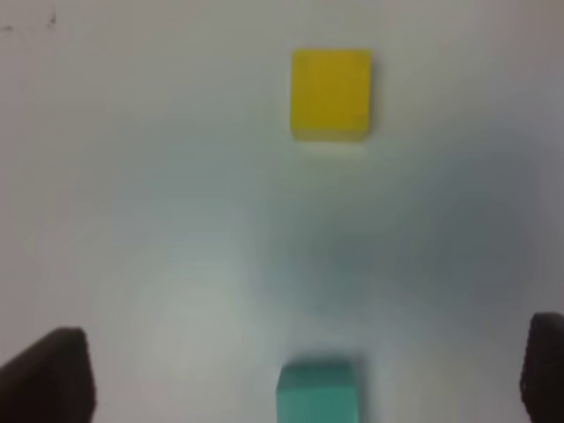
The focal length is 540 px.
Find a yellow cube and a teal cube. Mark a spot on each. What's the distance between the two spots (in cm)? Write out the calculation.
Yellow cube: pixel (331, 94), depth: about 27.3 cm
Teal cube: pixel (317, 393), depth: about 26.5 cm
Offset across the image: about 14.9 cm
Depth offset = 27.3 - 26.5 = 0.8 cm
Distance = sqrt(offset across the image^2 + depth offset^2) = sqrt(14.9^2 + 0.8^2) = 14.9 cm
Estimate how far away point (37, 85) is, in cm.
31.0
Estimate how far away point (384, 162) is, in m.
0.296
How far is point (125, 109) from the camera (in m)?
0.306
